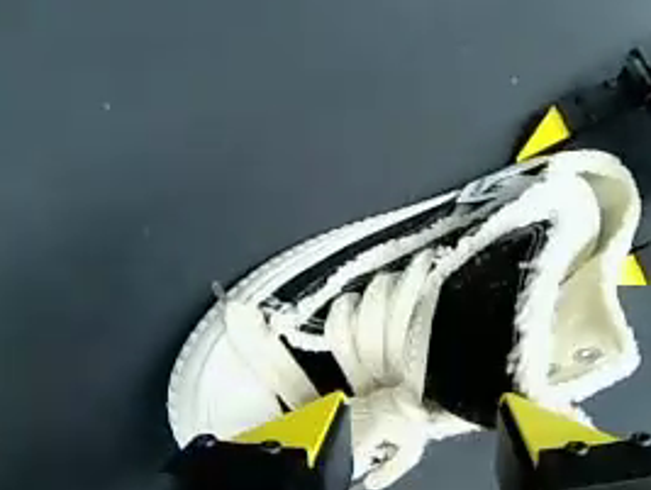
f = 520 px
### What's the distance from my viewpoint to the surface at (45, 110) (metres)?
roughly 0.226 m

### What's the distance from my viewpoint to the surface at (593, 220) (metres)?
roughly 0.261 m

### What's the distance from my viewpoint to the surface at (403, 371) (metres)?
roughly 0.174 m

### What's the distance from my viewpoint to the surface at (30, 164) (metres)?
roughly 0.222 m

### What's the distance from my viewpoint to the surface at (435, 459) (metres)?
roughly 0.254 m

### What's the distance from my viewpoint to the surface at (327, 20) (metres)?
roughly 0.268 m

